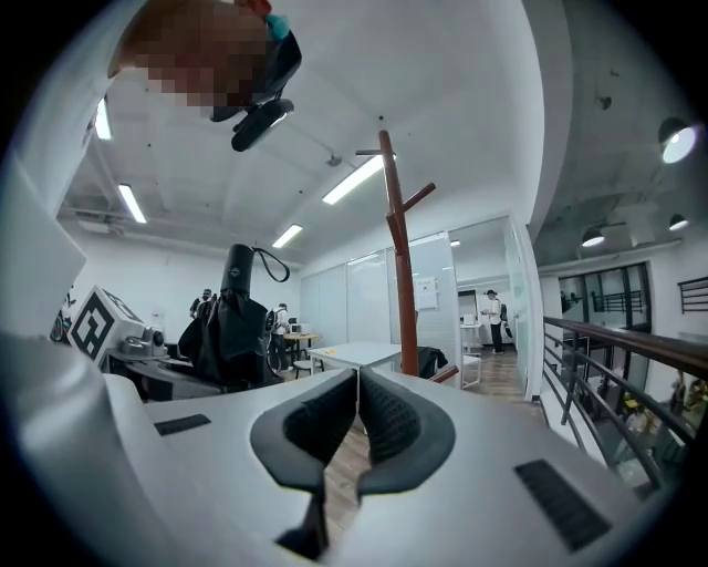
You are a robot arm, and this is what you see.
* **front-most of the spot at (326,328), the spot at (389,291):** spot at (389,291)
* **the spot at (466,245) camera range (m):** 4.11
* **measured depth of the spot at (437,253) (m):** 2.39
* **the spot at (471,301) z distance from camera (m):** 4.43
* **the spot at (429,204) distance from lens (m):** 2.46
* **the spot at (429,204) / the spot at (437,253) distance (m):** 0.85
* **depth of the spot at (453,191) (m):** 2.18
